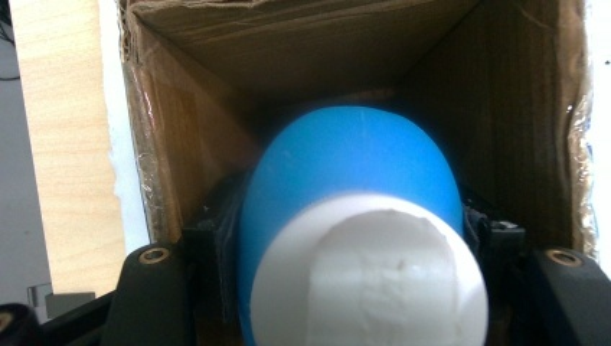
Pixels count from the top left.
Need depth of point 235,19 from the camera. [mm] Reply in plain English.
Looking through the camera, point 235,19 is about 78 mm away.
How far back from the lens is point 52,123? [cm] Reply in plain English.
The depth of point 52,123 is 26.7 cm.
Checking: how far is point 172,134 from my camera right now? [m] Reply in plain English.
Point 172,134 lies at roughly 0.081 m from the camera.
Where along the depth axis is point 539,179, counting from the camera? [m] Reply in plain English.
From the lens, point 539,179 is about 0.078 m away.
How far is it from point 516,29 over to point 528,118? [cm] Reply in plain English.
The real-world distance between point 516,29 and point 528,118 is approximately 2.3 cm.
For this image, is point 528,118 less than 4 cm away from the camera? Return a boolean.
False
